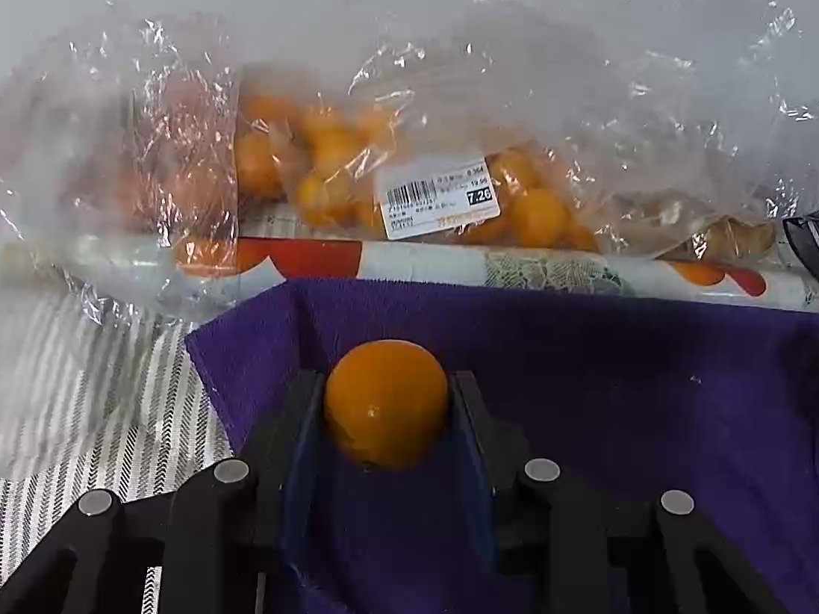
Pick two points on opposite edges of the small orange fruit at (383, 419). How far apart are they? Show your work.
Physical size ≈ 3.2 cm
Edges: (378, 467), (394, 339)
Size in the image = √((394 − 378)² + (467 − 339)²) = 129 px
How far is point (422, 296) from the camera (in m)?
0.172
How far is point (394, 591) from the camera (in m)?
0.126
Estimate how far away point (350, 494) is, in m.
0.146
